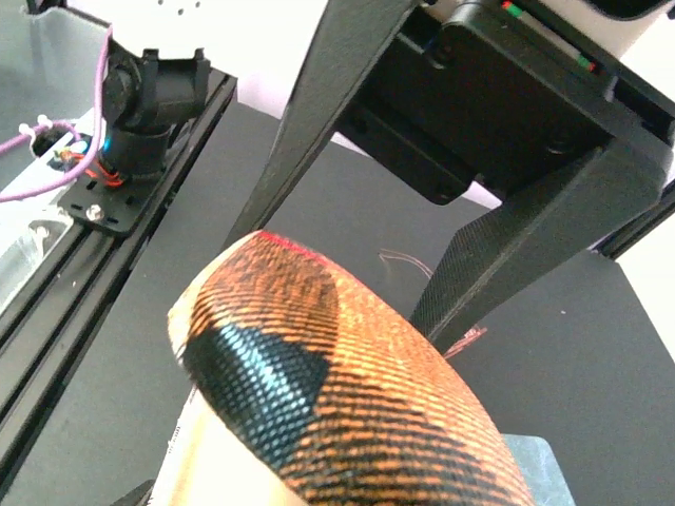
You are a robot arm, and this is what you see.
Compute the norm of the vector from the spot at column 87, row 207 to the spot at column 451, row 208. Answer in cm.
51.5
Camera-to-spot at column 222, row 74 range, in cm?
69.6
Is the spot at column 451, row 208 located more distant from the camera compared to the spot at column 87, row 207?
yes
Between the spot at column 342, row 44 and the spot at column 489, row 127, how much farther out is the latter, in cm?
2.4
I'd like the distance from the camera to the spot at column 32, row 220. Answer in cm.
37.6
